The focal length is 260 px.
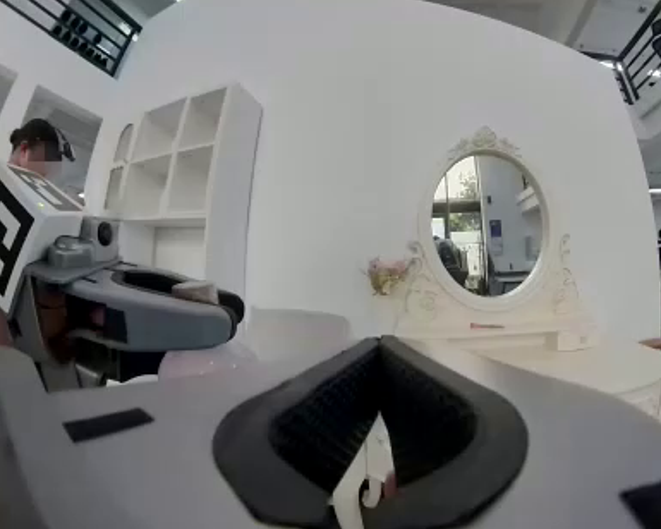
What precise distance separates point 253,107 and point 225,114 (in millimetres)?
228

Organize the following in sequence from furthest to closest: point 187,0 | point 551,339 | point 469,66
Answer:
1. point 187,0
2. point 469,66
3. point 551,339

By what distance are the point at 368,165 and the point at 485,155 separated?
1.646 feet

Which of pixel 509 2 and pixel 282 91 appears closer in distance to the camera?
pixel 282 91

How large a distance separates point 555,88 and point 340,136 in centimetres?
105.7

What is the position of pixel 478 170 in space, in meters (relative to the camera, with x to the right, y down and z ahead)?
(0.595, -0.367, 0.888)

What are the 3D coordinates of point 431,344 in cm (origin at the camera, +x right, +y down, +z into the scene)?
(33.2, 28.1, 83.8)

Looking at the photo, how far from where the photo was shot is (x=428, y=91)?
0.930 meters

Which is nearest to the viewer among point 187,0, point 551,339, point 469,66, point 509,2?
point 551,339

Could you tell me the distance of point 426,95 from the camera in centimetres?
93.4

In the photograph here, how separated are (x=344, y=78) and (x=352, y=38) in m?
0.289

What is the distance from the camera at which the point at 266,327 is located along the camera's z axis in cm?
118.2

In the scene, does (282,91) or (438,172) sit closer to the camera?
(438,172)

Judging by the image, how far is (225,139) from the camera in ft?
3.424

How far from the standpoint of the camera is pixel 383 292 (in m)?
0.940

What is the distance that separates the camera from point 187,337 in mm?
143

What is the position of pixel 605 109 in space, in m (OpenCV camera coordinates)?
(1.251, -0.662, 0.635)

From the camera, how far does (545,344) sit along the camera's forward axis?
76.1 centimetres

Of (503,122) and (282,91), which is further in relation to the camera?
(282,91)

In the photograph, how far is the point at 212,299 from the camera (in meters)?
0.179

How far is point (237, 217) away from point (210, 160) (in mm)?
291

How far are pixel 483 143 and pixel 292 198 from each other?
2.826 ft

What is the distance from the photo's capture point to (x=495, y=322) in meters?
0.851
